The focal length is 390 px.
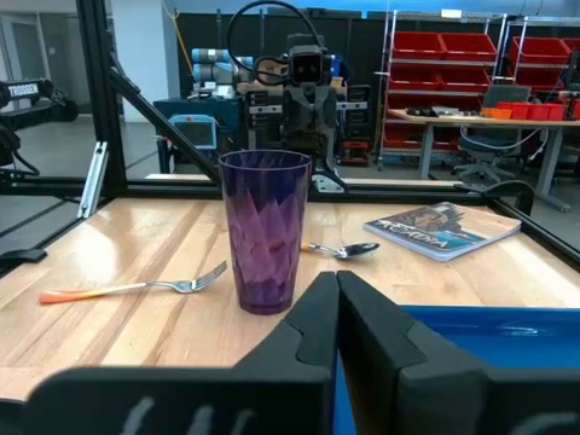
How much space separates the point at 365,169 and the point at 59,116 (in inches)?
133.74

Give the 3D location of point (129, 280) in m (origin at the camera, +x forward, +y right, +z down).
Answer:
(0.461, -0.188, 0.075)

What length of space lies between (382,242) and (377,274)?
10.5 cm

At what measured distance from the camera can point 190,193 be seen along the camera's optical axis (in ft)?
2.438

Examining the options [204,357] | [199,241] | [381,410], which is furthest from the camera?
[199,241]

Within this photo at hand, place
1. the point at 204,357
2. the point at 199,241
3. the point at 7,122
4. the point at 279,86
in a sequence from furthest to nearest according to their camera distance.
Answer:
the point at 7,122 → the point at 279,86 → the point at 199,241 → the point at 204,357

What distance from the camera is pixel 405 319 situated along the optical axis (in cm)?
7.3

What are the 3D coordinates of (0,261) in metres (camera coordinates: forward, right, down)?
(0.492, -0.365, 0.056)

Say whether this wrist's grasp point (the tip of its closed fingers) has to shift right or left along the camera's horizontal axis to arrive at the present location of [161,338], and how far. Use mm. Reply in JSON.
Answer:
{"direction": "left", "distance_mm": 132}

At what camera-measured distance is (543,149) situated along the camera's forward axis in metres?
3.491

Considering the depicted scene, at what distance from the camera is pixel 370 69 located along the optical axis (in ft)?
12.846

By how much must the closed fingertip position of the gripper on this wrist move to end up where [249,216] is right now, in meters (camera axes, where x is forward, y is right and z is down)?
(0.250, -0.049, -0.020)

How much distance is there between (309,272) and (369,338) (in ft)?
1.374

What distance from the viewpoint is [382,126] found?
3.863 metres

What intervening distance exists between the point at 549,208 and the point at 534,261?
3.285m

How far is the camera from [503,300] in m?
0.435

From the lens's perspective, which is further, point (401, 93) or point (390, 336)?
point (401, 93)

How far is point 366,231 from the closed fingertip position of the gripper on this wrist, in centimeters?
52.0

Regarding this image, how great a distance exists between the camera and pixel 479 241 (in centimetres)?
56.9

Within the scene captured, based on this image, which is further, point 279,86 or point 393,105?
point 393,105

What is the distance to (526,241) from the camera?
592 millimetres

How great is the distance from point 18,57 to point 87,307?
5.537 meters

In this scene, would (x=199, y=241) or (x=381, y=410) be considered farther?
(x=199, y=241)

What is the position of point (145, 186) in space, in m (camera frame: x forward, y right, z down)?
(0.759, -0.279, -0.060)

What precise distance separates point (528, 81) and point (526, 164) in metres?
0.849

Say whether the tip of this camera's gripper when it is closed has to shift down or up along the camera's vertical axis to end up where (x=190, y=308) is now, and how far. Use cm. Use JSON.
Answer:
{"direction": "down", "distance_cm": 7.7}

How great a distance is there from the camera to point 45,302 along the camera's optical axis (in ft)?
1.352
